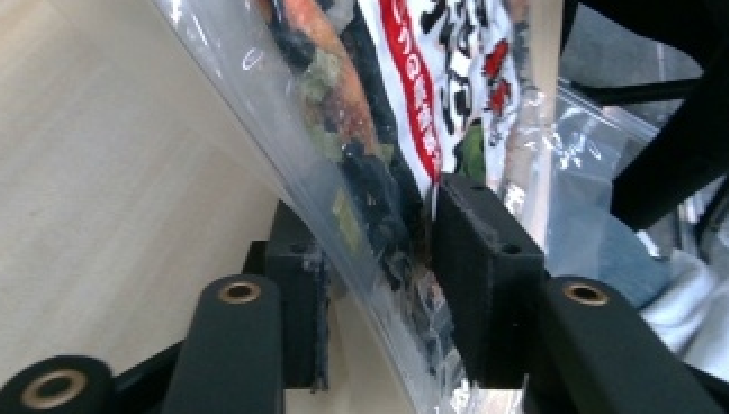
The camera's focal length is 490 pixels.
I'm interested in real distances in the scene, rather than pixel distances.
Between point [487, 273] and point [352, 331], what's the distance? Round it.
around 4 in
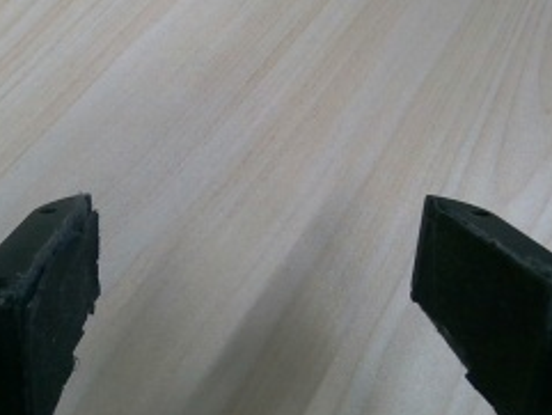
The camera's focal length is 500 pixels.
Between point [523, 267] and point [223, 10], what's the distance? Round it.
around 5 in
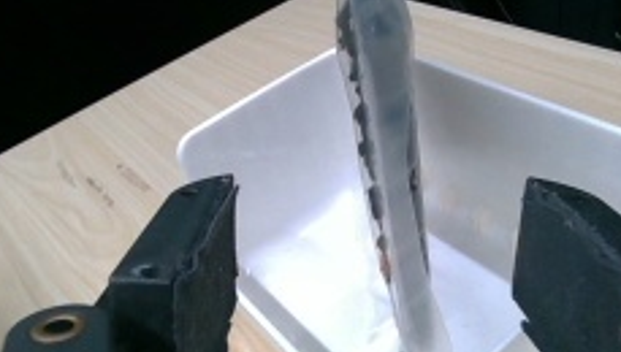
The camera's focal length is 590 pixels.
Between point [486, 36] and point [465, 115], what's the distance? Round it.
around 9 in
